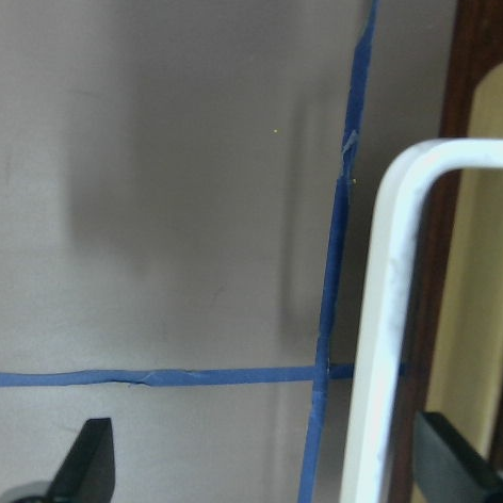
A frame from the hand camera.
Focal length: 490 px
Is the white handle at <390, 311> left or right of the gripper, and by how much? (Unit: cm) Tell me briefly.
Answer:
I'd say 3.5 centimeters right.
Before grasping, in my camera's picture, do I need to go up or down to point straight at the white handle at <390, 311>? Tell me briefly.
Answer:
Up, in the image.
